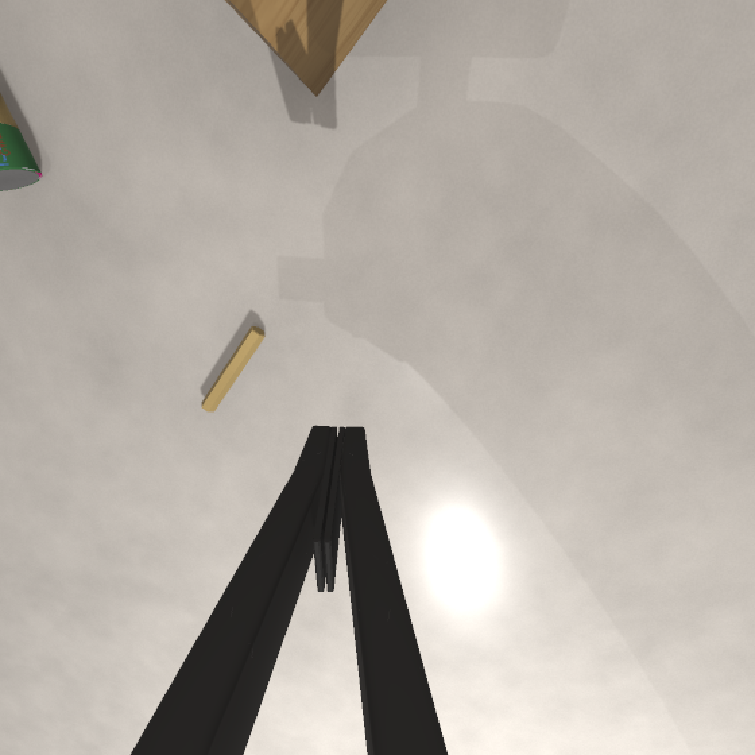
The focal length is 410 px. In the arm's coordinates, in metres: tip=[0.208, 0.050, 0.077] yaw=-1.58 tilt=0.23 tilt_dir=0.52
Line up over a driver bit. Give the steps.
Driver bit: at (233, 368)
Going straight down, the gripper lands at: (373, 367)
Error right in the image ≈ -0.064 m
Error up in the image ≈ -0.003 m
Image right, in the arm's axes = (cos(yaw), sin(yaw)) = (cos(-1.58), sin(-1.58)) = (-0.009, -1.000)
Image up, in the arm's axes = (-sin(yaw), cos(yaw)) = (1.000, -0.009)
Move = error right × image right + error up × image up = -0.064 × (-0.009, -1.000) + (-0.003) × (1.000, -0.009) = (-0.002, 0.064) m
Target = tip + move = (0.208, 0.050) + (-0.002, 0.064) = (0.206, 0.114) m
Length of the move = √((-0.002)² + 0.064²) = 0.064 m
Lined up to begin with (within 0.02 m)? 0.064 ≥ 0.02, so no
